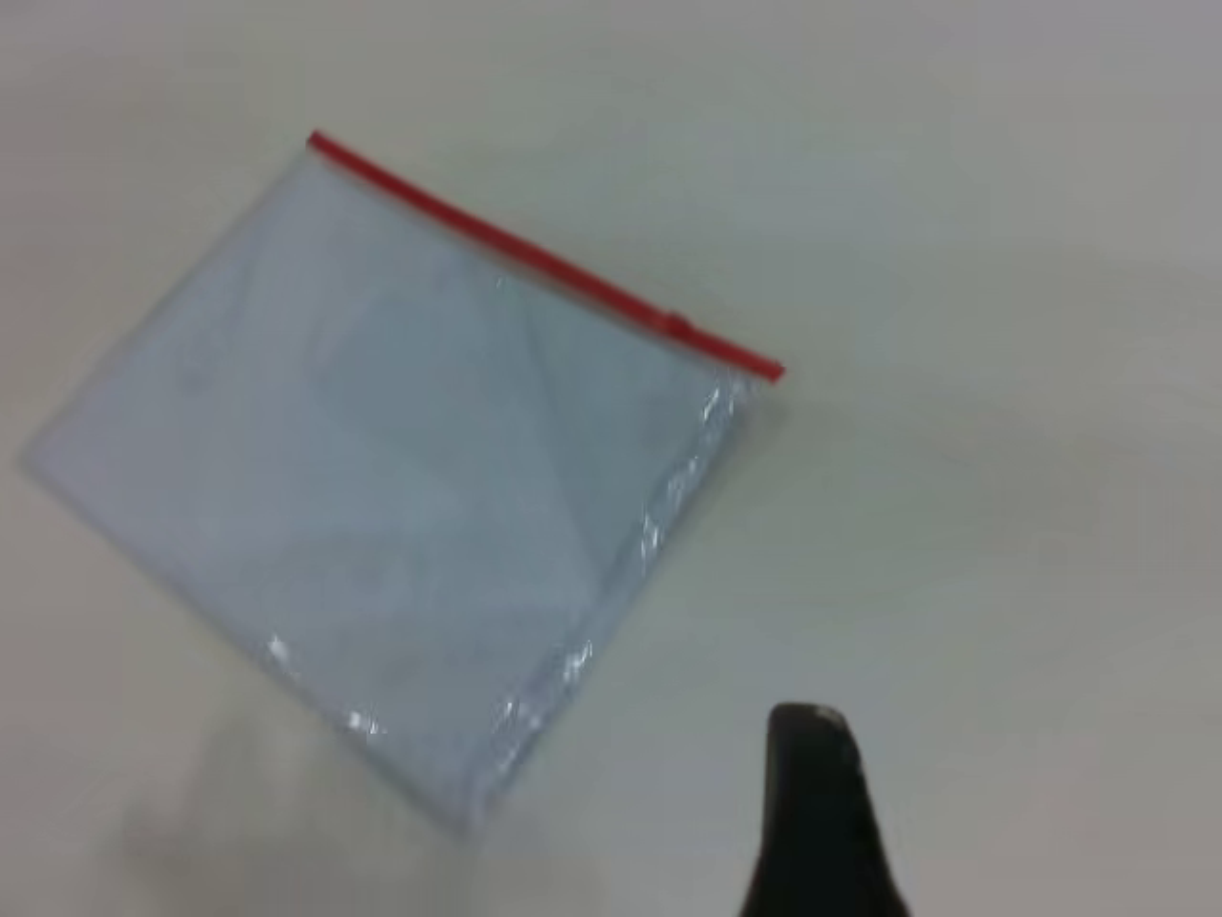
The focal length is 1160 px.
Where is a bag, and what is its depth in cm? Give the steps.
Location: (401, 459)
Opposite edges: (243, 646), (569, 262)
Size in pixels = sqrt((569 - 243)^2 + (646 - 262)^2) = 504 px
Actual size ≈ 23.6 cm
Depth = focal length * actual size / size in pixels = 1160 * 23.6 / 504 = 54.3 cm
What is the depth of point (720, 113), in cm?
59.9
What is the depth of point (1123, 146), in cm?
54.3
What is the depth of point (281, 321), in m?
0.60
